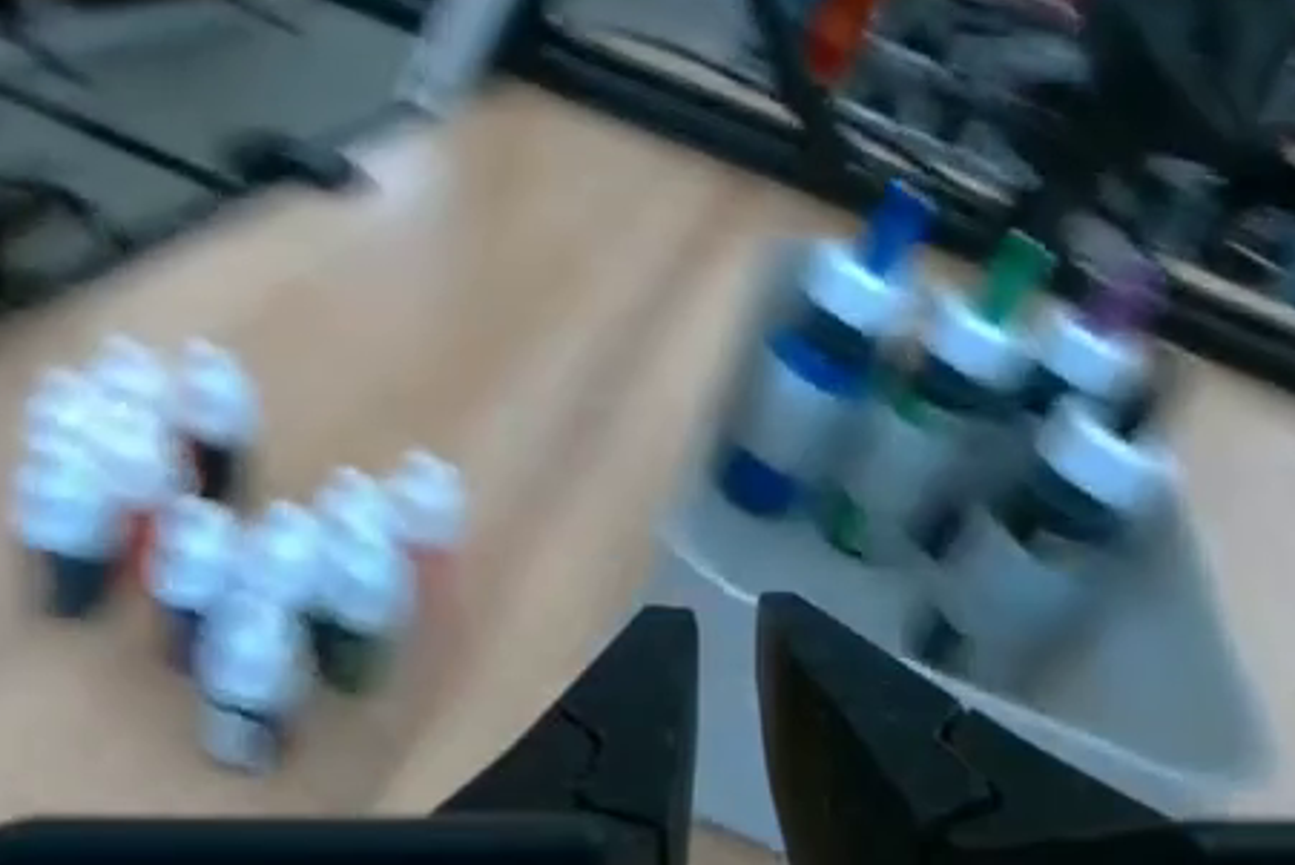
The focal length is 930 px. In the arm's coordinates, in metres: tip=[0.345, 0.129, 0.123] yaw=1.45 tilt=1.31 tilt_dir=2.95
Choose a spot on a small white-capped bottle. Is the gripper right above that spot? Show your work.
Small white-capped bottle: pixel (193, 547)
Spot straight below the gripper: below the image
Gap right in the image ≈ -0.091 m
Gap up in the image ≈ 0.077 m
Image right, in the arm's axes = (cos(yaw), sin(yaw)) = (cos(1.45), sin(1.45)) = (0.121, 0.993)
Image up, in the arm's axes = (-sin(yaw), cos(yaw)) = (-0.993, 0.121)
Move = gap right × image right + gap up × image up = -0.091 × (0.121, 0.993) + 0.077 × (-0.993, 0.121) = (-0.087, -0.081) m
Target = tip + move = (0.345, 0.129) + (-0.087, -0.081) = (0.258, 0.048) m
Length of the move = √((-0.087)² + (-0.081)²) = 0.119 m
Lined up (within 0.02 m)? 0.119 ≥ 0.02, so no
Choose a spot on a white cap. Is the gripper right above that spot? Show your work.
White cap: pixel (219, 409)
Spot straight below the gripper: below the image
Gap right in the image ≈ -0.105 m
Gap up in the image ≈ 0.133 m
Image right, in the arm's axes = (cos(yaw), sin(yaw)) = (cos(1.45), sin(1.45)) = (0.121, 0.993)
Image up, in the arm's axes = (-sin(yaw), cos(yaw)) = (-0.993, 0.121)
Move = gap right × image right + gap up × image up = -0.105 × (0.121, 0.993) + 0.133 × (-0.993, 0.121) = (-0.145, -0.088) m
Target = tip + move = (0.345, 0.129) + (-0.145, -0.088) = (0.200, 0.041) m
Length of the move = √((-0.145)² + (-0.088)²) = 0.170 m
Lined up (within 0.02 m)? 0.170 ≥ 0.02, so no
